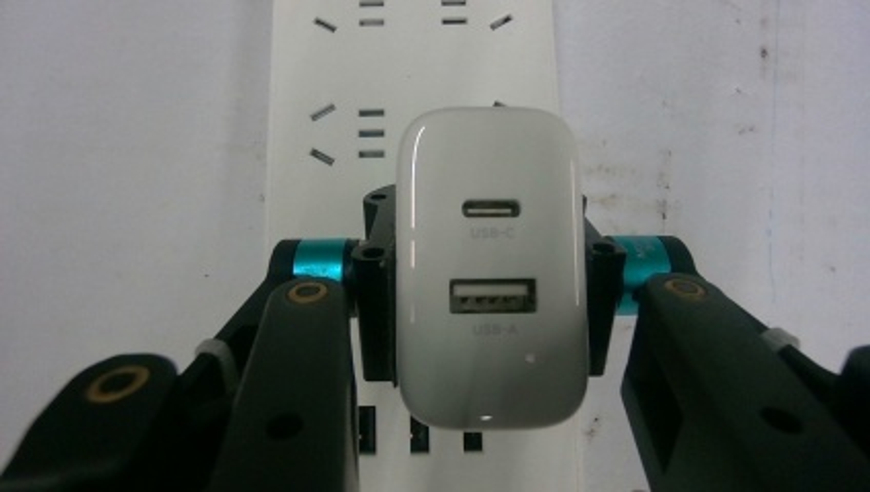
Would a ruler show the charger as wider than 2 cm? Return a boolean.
True
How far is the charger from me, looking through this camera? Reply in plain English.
Looks like 8.1 cm.
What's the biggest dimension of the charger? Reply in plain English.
I'd put the charger at 6.0 cm.
